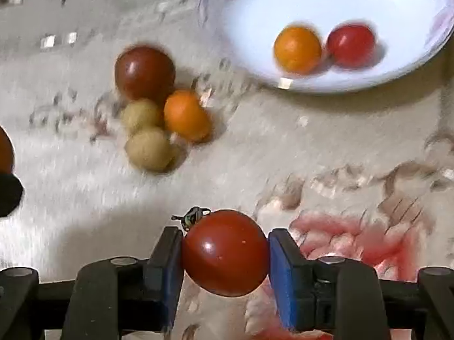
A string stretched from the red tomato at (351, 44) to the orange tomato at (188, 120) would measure 11 cm.
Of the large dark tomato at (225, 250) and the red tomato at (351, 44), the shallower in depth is the large dark tomato.
